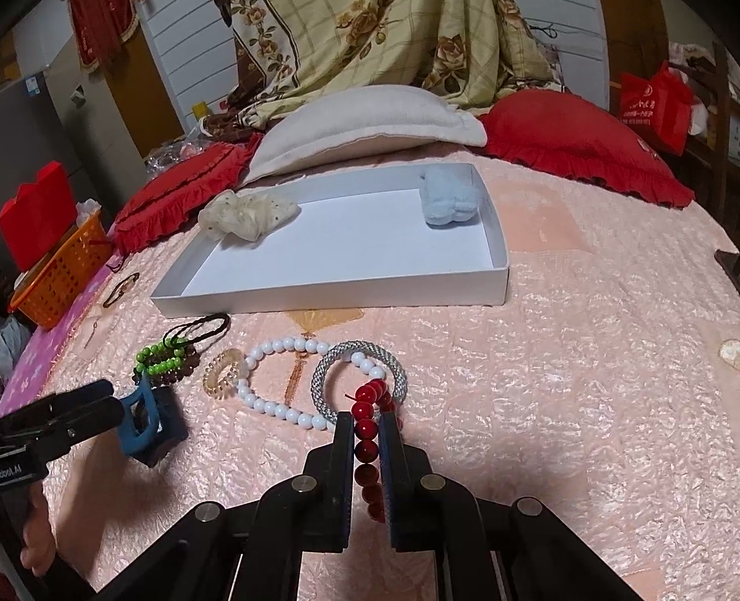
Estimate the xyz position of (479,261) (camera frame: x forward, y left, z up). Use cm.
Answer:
(25.1, -9.1, 3.4)

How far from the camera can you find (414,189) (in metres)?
0.369

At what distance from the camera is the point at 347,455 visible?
0.294 ft

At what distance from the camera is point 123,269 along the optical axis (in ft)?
1.494

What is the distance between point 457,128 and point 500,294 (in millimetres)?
319

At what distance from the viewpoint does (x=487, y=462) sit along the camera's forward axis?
13.9cm

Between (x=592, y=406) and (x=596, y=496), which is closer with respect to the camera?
(x=596, y=496)

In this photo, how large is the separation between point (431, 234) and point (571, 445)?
21.7cm

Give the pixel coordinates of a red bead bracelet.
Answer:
(367, 433)

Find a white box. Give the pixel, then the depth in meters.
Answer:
(329,297), 0.234 meters

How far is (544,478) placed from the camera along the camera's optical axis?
0.407 ft

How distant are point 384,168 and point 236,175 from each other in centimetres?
26.6

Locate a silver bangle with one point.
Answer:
(323, 368)

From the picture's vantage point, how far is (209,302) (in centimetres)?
25.9

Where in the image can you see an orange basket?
(64, 276)

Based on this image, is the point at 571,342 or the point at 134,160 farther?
the point at 134,160

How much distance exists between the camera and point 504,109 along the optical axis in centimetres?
43.9

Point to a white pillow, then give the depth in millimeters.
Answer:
[357, 120], 431 millimeters

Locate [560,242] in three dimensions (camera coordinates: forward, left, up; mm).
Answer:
(253, -178, 60)

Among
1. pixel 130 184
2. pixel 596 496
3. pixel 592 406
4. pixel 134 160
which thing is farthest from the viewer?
pixel 130 184

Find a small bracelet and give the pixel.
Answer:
[120, 289]

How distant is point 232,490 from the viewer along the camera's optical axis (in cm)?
15.0

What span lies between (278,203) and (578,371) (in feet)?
1.185
